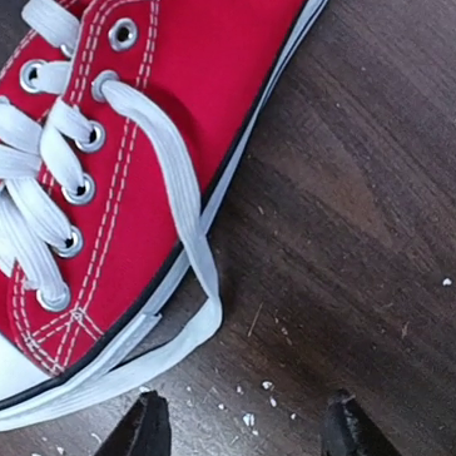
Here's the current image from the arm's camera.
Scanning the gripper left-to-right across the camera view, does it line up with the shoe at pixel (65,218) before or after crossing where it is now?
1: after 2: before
2

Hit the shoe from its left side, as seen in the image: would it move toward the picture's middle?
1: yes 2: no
1

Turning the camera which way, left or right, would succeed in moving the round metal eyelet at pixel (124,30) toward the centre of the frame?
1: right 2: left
2

